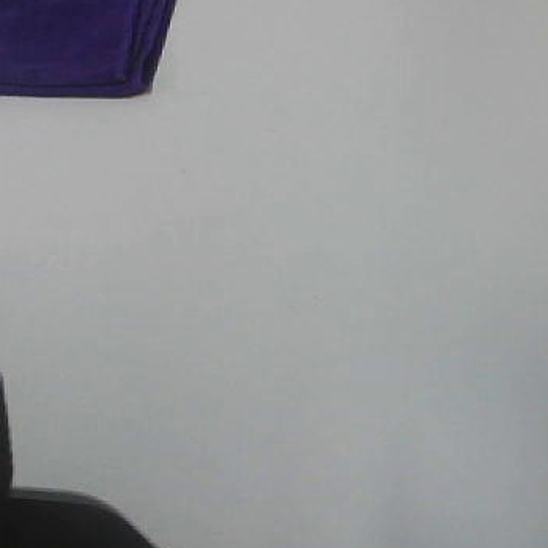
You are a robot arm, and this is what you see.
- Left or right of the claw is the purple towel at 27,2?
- Left
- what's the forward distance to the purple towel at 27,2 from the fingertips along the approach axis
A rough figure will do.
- About 40 cm
